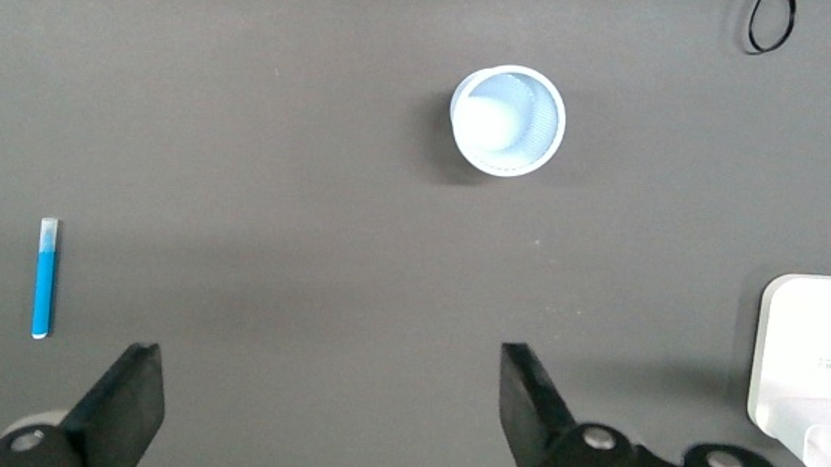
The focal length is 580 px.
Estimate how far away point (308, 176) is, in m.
0.586
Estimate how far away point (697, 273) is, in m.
0.573
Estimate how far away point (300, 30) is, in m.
0.566
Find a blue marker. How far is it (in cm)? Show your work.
Pixel: (49, 224)
Edge pixels: (39, 338), (50, 218)
Size in the image = sqrt((50 - 39)^2 + (338 - 218)^2) = 121 px
Actual size: about 13.3 cm
Distance from the camera = focal length * actual size / size in the image = 580 * 13.3 / 121 = 63.8 cm
